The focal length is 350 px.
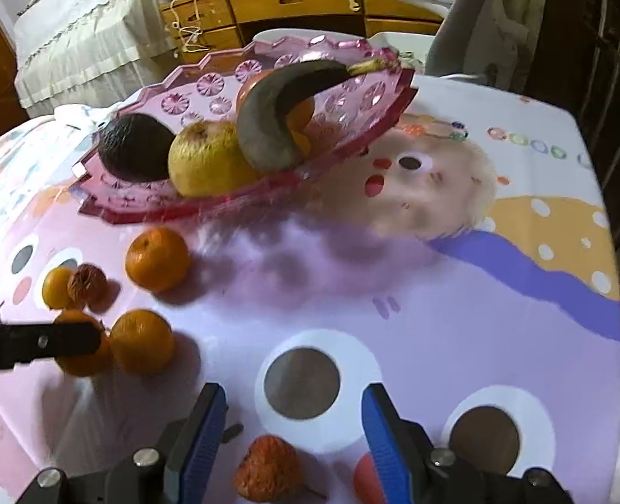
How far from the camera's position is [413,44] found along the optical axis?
30.02 inches

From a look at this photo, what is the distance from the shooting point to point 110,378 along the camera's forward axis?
186mm

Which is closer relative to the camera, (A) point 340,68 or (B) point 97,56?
(A) point 340,68

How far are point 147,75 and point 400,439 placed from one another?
5.530 ft

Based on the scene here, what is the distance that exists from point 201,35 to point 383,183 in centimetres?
134.2

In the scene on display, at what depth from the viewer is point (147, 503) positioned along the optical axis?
0.053m

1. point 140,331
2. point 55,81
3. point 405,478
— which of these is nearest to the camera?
point 405,478

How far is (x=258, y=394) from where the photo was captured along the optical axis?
0.168 m

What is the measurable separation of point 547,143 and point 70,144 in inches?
39.52

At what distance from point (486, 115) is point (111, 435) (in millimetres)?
412

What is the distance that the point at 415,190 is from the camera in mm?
240

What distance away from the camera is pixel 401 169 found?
0.841ft

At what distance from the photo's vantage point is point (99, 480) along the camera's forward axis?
58 mm

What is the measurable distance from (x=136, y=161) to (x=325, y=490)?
0.242 m

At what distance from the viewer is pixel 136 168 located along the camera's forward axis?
0.743 ft

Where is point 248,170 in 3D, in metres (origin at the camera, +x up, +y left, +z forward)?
(0.055, 0.040, 0.222)

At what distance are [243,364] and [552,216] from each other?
237 mm

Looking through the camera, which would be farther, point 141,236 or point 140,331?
point 141,236

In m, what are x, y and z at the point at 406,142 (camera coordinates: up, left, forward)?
(0.096, -0.083, 0.278)

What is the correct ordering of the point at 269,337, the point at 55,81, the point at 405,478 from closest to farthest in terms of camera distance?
the point at 405,478
the point at 269,337
the point at 55,81

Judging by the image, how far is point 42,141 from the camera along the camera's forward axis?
2.828 ft

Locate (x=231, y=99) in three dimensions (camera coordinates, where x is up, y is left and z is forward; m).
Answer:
(0.164, 0.080, 0.332)

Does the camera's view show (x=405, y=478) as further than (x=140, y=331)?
No
